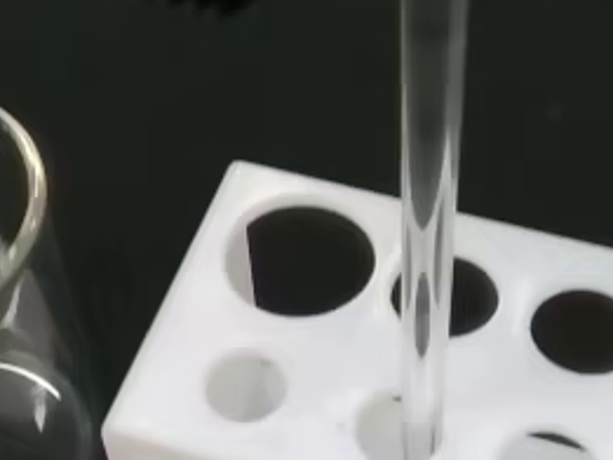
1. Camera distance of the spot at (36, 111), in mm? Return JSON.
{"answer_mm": 437}
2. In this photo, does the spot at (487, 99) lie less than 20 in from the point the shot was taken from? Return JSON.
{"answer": true}
